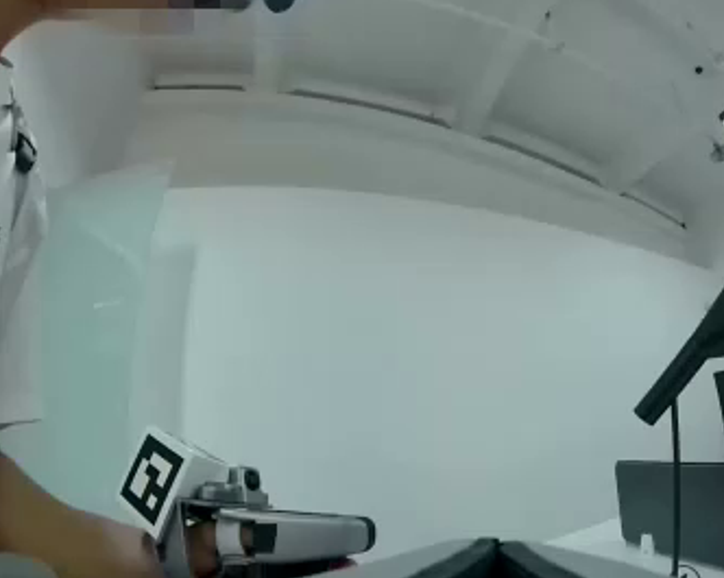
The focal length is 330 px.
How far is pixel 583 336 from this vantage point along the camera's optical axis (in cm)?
172.8

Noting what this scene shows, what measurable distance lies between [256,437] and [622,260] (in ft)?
8.864

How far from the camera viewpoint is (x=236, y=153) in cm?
235.2

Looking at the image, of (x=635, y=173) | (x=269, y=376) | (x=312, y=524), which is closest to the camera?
(x=312, y=524)

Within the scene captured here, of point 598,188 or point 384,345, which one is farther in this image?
point 598,188

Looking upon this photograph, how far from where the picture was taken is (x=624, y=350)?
1.716m

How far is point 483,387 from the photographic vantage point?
154.6 centimetres

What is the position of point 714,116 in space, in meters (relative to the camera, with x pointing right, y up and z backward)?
(2.570, 1.693, -1.666)

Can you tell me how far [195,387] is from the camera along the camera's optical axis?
1.492 meters

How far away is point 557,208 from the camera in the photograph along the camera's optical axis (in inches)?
96.44

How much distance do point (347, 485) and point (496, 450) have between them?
746mm

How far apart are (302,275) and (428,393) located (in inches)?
33.64

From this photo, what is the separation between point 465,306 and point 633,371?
4.258 ft

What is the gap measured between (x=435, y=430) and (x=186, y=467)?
1407 mm

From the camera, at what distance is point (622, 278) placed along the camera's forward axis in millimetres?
1995

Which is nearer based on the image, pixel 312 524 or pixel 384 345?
pixel 312 524

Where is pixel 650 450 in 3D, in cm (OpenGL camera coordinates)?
(183.8, -99.4, -139.9)

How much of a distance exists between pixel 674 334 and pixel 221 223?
3.229 meters

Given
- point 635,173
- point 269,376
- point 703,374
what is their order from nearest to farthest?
point 269,376 → point 703,374 → point 635,173

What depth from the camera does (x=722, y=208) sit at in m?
2.164

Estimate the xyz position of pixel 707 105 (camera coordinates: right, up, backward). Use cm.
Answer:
(246.9, 174.9, -165.9)

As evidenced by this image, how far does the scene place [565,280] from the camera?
190.6 cm
